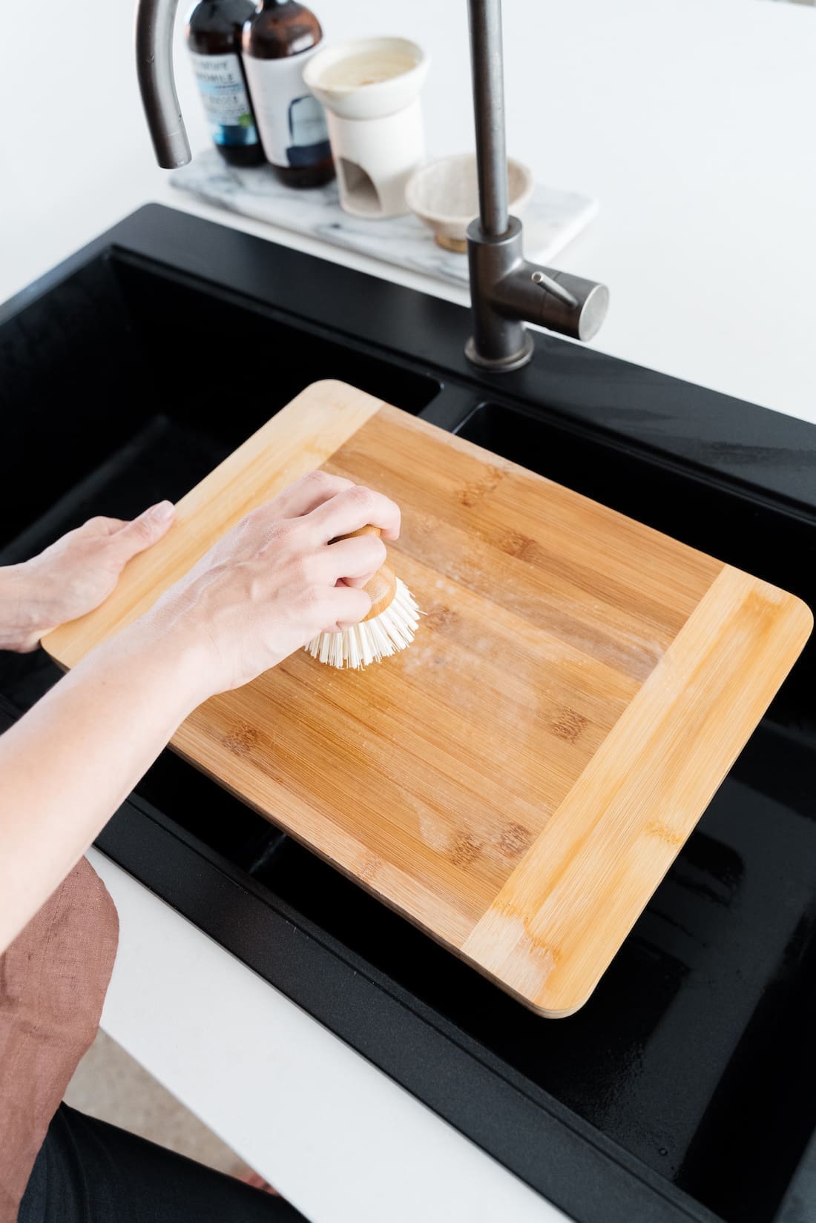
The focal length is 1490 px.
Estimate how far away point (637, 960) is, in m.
1.006
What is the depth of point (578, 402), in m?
1.113
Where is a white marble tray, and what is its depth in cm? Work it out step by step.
Position in the image: (372, 233)
Endpoints: (174, 186), (567, 241)
Apparent size = sqrt((567 - 174)^2 + (241 - 186)^2) = 397 px
Actual size ≈ 34.1 cm
Distance = focal length * actual size / apparent size = 1490 * 34.1 / 397 = 128.0 cm
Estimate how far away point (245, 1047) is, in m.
0.893
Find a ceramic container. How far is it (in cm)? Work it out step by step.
Position in the image: (372, 118)
Endpoints: (366, 38), (380, 216)
Apparent size = sqrt((380 - 366)^2 + (216 - 38)^2) = 179 px
Actual size ≈ 14.6 cm
Distance = focal length * actual size / apparent size = 1490 * 14.6 / 179 = 121.5 cm
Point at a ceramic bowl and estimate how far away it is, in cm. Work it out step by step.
Position in the image: (459, 196)
Endpoints: (410, 208), (532, 179)
Apparent size = sqrt((532 - 410)^2 + (208 - 179)^2) = 125 px
Actual size ≈ 10.5 cm
Distance = focal length * actual size / apparent size = 1490 * 10.5 / 125 = 125.2 cm
